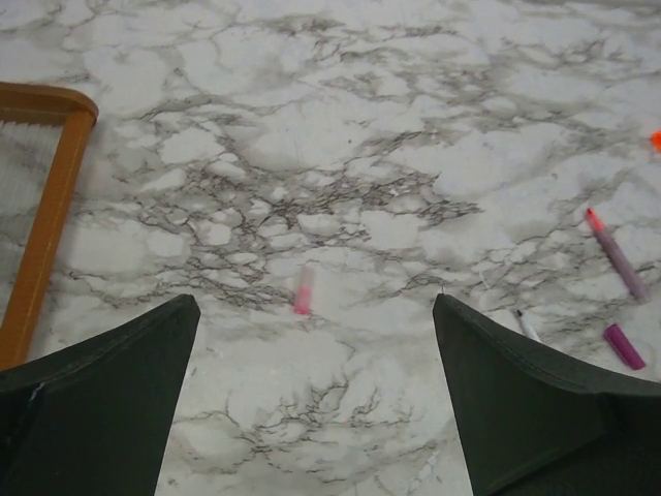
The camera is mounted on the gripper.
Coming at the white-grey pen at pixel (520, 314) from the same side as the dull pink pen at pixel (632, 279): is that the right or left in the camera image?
Right
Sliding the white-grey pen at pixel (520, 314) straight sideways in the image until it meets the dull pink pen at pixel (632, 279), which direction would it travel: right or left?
Right
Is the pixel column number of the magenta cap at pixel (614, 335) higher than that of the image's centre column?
Yes
